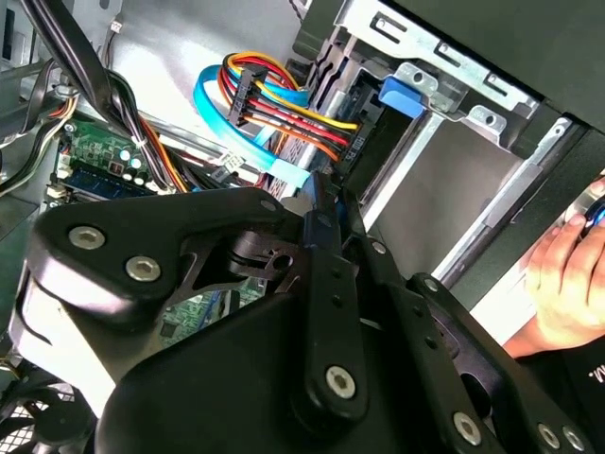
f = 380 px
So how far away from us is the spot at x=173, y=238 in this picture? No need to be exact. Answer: 8 centimetres.
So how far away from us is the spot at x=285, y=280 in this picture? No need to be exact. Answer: 10 centimetres.
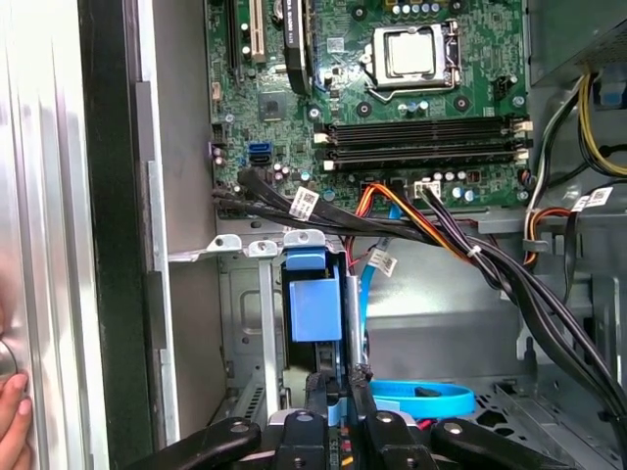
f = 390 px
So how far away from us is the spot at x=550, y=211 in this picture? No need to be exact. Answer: 27 centimetres.
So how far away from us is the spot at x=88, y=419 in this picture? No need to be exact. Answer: 34 centimetres.
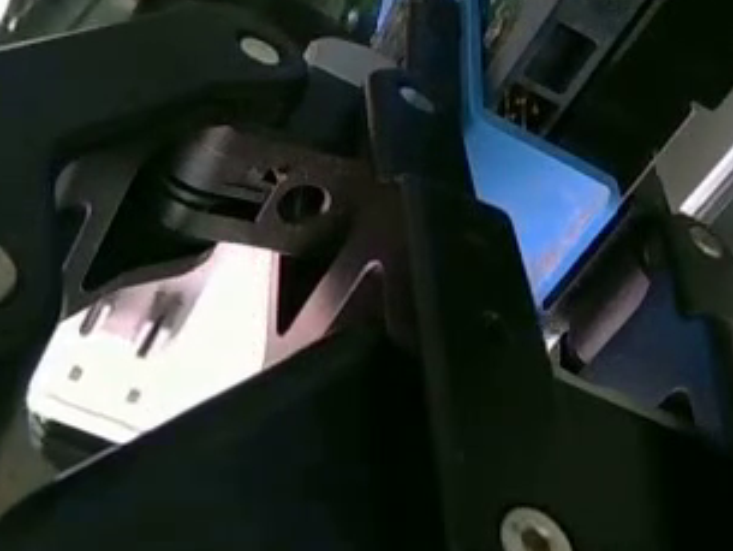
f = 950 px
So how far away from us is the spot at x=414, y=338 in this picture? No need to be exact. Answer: 8 centimetres.
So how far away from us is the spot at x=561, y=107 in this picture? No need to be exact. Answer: 13 centimetres.
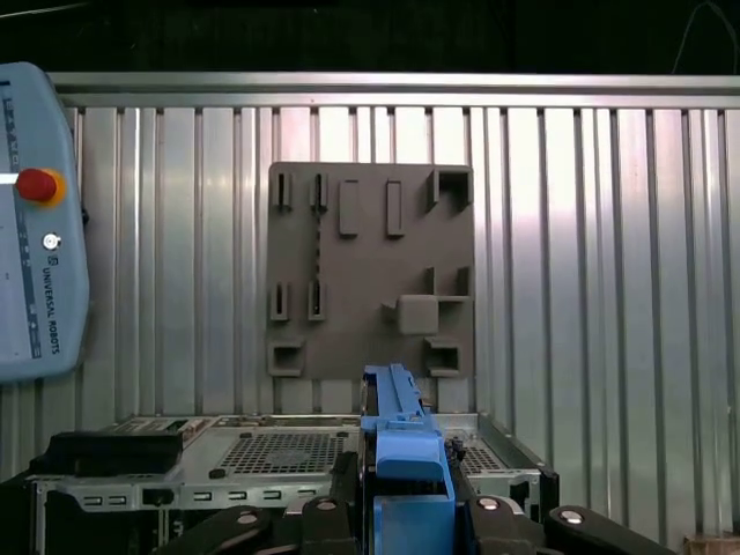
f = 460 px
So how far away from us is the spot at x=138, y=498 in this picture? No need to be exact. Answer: 29 centimetres.
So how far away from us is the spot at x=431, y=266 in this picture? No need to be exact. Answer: 46 centimetres.
